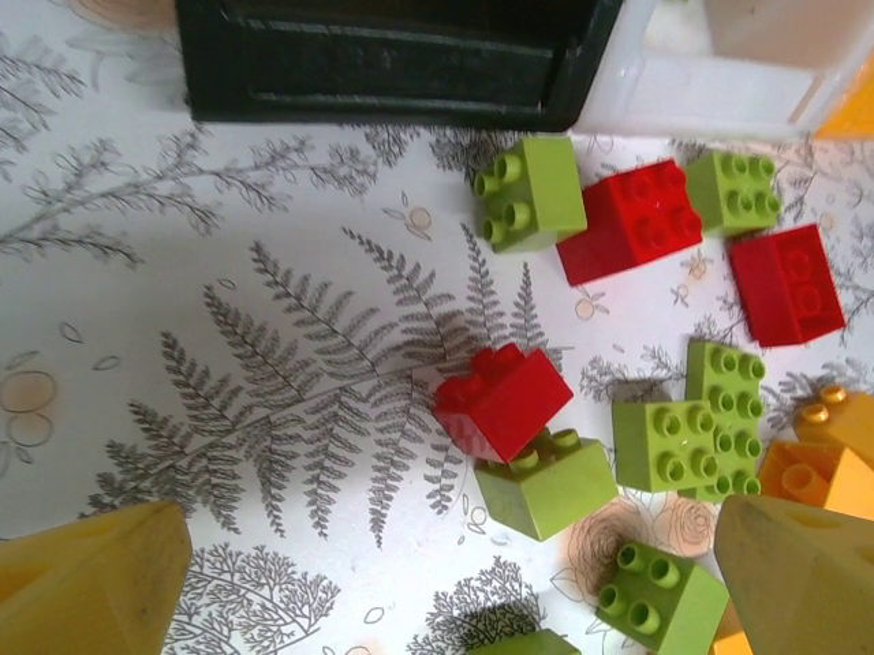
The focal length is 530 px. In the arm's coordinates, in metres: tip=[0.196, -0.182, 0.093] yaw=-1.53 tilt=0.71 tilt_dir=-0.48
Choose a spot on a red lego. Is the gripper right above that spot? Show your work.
Red lego: at (642, 214)
Going straight down, the gripper lands at: (349, 474)
Error right in the picture ≈ 0.086 m
Error up in the picture ≈ 0.082 m
Picture right, in the arm's axes = (cos(yaw), sin(yaw)) = (cos(-1.53), sin(-1.53)) = (0.041, -0.999)
Picture up, in the arm's axes = (-sin(yaw), cos(yaw)) = (0.999, 0.041)
Move = error right × picture right + error up × picture up = 0.086 × (0.041, -0.999) + 0.082 × (0.999, 0.041) = (0.085, -0.083) m
New position = tip + move = (0.196, -0.182) + (0.085, -0.083) = (0.281, -0.265) m
Length of the move = √(0.085² + (-0.083)²) = 0.119 m
Lined up (within 0.02 m)? 0.119 ≥ 0.02, so no
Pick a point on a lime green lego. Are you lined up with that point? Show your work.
Lime green lego: at (529, 191)
Going straight down, the gripper lands at: (349, 474)
Error right in the picture ≈ 0.049 m
Error up in the picture ≈ 0.088 m
Picture right, in the arm's axes = (cos(yaw), sin(yaw)) = (cos(-1.53), sin(-1.53)) = (0.041, -0.999)
Picture up, in the arm's axes = (-sin(yaw), cos(yaw)) = (0.999, 0.041)
Move = error right × picture right + error up × picture up = 0.049 × (0.041, -0.999) + 0.088 × (0.999, 0.041) = (0.090, -0.045) m
New position = tip + move = (0.196, -0.182) + (0.090, -0.045) = (0.286, -0.227) m
Length of the move = √(0.090² + (-0.045)²) = 0.101 m
Lined up (within 0.02 m)? 0.101 ≥ 0.02, so no
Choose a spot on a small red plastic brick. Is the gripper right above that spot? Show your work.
Small red plastic brick: at (784, 280)
Going straight down, the gripper lands at: (349, 474)
Error right in the picture ≈ 0.175 m
Error up in the picture ≈ 0.071 m
Picture right, in the arm's axes = (cos(yaw), sin(yaw)) = (cos(-1.53), sin(-1.53)) = (0.041, -0.999)
Picture up, in the arm's axes = (-sin(yaw), cos(yaw)) = (0.999, 0.041)
Move = error right × picture right + error up × picture up = 0.175 × (0.041, -0.999) + 0.071 × (0.999, 0.041) = (0.078, -0.172) m
New position = tip + move = (0.196, -0.182) + (0.078, -0.172) = (0.274, -0.354) m
Length of the move = √(0.078² + (-0.172)²) = 0.189 m
Lined up (within 0.02 m)? 0.189 ≥ 0.02, so no
